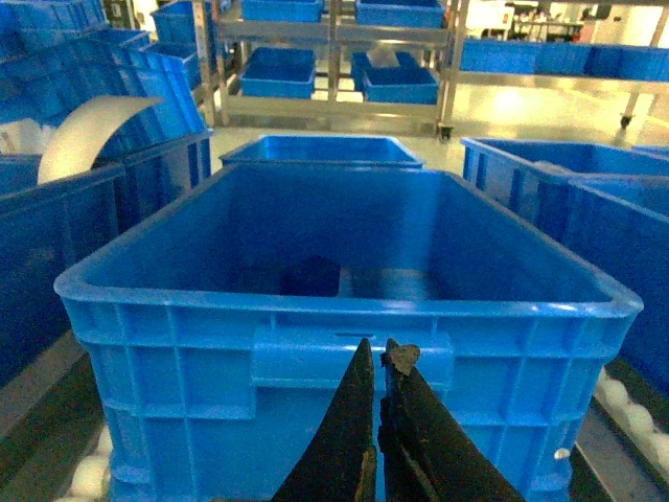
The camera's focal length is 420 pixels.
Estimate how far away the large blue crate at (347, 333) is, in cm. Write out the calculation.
Actual span ≈ 29.5 cm
Opposite edges: (75, 333), (624, 333)
Span in the image = 624 - 75 = 549 px
Depth = focal length × actual span / span in the image = 420 × 29.5 / 549 = 22.6 cm
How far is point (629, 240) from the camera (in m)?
0.457
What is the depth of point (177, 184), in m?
0.821
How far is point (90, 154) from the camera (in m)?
0.515
